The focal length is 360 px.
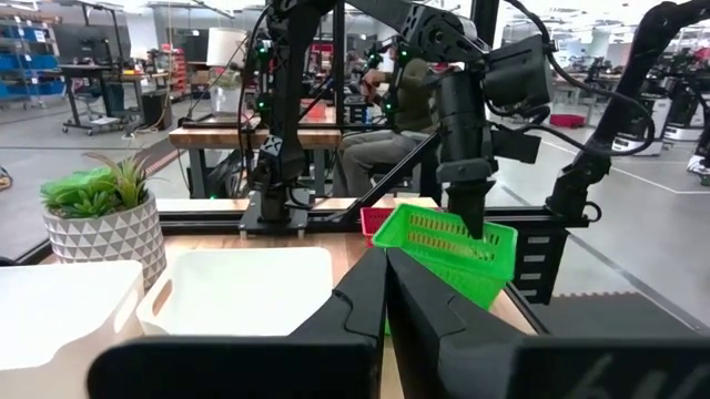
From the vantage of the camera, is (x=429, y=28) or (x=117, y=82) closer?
(x=429, y=28)

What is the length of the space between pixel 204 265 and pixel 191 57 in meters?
5.054

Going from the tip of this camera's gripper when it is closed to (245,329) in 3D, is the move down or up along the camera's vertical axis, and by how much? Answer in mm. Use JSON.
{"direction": "down", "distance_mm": 141}

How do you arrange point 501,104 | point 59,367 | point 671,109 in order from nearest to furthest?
point 59,367 → point 501,104 → point 671,109

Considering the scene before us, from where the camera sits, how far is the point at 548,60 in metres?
0.401

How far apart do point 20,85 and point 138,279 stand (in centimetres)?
609.0

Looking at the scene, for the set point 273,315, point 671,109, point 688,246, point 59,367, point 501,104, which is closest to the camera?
point 59,367

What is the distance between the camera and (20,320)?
1.400 ft

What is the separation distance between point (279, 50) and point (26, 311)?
0.487 m

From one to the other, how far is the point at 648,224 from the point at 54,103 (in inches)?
276.50

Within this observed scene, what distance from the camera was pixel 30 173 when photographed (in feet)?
11.060

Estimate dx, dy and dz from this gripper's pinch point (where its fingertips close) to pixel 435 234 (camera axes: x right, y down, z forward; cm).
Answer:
(10.0, 2.6, 39.6)

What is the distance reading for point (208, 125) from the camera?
1.725 meters

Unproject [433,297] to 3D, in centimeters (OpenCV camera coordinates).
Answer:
(1.5, 1.9, 7.2)

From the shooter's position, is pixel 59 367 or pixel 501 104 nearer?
pixel 59 367

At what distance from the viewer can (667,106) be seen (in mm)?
4379

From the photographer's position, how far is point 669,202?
3.388m

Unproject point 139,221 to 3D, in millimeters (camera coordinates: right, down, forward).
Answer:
(-300, 26, 491)

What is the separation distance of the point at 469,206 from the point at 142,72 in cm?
547.4

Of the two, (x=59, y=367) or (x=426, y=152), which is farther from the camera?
(x=426, y=152)

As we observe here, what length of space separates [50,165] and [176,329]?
4.309 meters

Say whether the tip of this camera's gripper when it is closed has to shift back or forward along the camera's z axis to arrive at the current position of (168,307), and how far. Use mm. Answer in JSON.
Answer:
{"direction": "forward", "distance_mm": 311}

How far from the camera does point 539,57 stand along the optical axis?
0.390 metres

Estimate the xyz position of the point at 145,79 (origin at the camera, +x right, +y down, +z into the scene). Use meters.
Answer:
(-2.810, -1.640, 4.732)

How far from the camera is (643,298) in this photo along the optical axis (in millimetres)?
1992

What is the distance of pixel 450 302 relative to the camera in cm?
7.0

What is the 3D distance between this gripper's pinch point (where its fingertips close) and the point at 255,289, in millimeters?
408
